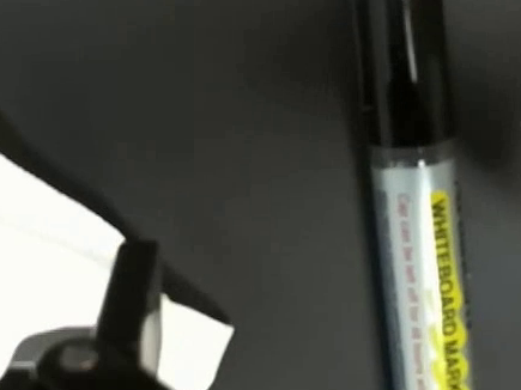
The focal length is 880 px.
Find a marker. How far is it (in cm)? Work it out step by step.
Location: (400, 11)
Edge pixels: (375, 219), (457, 211)
Span in the image = √((457 - 375)² + (219 - 211)²) = 82 px
Physical span ≈ 1.8 cm
Distance from the camera = focal length · physical span / span in the image = 880 · 1.8 / 82 = 19.3 cm
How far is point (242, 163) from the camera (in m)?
0.194
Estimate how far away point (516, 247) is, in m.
0.202
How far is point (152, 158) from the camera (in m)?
0.193
